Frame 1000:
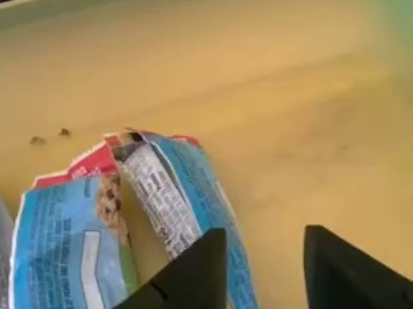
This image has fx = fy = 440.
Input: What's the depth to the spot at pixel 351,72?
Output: 8.2 inches
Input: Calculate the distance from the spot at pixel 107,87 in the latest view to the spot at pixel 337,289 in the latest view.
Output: 6.3 inches
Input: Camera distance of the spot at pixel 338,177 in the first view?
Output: 7.2 inches
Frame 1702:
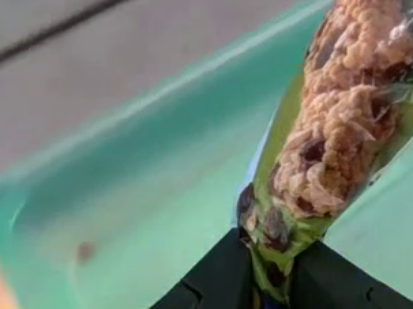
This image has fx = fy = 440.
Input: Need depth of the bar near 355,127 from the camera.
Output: 3.1 inches
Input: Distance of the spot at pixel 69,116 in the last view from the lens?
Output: 56.2 inches
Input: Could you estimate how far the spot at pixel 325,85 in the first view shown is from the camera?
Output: 8.1 inches
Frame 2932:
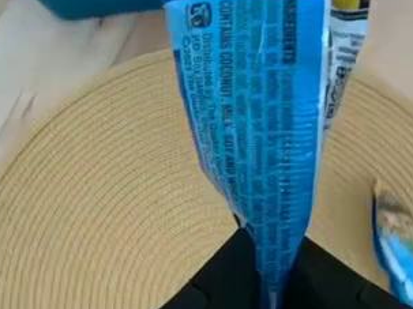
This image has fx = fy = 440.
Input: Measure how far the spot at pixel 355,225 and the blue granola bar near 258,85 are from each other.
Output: 9.3 inches
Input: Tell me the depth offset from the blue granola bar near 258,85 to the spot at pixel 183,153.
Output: 9.1 inches
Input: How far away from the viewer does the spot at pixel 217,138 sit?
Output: 3.3 inches
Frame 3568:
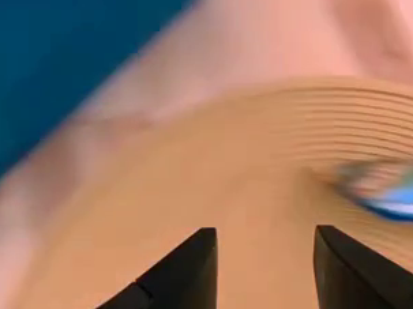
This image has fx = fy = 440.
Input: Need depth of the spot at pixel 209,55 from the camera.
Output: 11.7 inches
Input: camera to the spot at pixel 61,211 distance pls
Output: 10.5 inches
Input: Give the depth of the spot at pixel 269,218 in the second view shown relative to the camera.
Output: 3.3 inches
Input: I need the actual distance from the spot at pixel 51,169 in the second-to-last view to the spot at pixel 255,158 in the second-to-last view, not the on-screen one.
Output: 10.1 inches
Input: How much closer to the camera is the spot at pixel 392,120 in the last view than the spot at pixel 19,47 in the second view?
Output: 55.9 inches
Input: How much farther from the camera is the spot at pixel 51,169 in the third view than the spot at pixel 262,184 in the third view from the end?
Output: 8.7 inches
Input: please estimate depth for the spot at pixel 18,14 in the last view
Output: 12.8 inches
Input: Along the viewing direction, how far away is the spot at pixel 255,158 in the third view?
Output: 3.2 inches
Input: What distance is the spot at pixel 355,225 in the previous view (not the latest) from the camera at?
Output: 11.3 inches
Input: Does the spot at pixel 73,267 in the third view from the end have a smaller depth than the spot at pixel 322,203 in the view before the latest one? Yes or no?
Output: yes
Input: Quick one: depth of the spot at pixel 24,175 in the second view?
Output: 7.8 inches
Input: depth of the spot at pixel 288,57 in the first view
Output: 8.4 inches
